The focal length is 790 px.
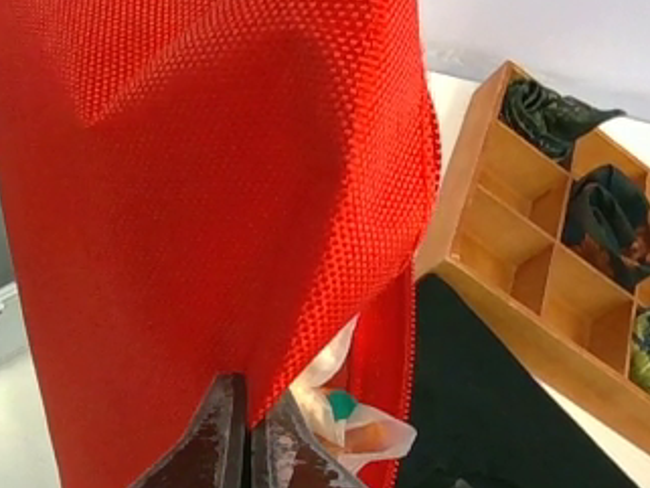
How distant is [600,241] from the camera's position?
2.124 ft

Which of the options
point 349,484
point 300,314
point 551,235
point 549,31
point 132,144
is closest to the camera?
point 349,484

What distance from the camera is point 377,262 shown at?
13.2 cm

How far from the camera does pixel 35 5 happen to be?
16.4cm

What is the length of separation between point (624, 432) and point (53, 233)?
0.575 metres

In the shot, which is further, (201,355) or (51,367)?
(51,367)

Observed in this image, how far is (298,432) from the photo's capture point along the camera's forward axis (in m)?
0.109

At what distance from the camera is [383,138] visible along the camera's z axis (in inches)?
4.87

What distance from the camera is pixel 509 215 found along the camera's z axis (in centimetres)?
63.8

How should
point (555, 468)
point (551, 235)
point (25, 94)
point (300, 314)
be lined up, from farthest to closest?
point (551, 235) > point (555, 468) > point (25, 94) > point (300, 314)

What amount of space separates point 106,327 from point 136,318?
0.012 m

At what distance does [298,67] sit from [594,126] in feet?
2.053

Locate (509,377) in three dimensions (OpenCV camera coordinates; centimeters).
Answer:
(13.2, 9.7, 57.7)

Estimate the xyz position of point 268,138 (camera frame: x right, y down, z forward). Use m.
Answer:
(-0.009, -0.017, 0.127)

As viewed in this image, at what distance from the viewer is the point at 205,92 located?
132mm

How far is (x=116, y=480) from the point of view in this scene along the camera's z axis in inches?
6.62

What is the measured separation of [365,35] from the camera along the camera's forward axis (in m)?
0.117

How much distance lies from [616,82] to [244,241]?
2.676 feet

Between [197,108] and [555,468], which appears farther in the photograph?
[555,468]

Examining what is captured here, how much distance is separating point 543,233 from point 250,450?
0.569m

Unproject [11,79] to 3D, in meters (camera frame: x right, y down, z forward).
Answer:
(-0.069, -0.036, 0.170)
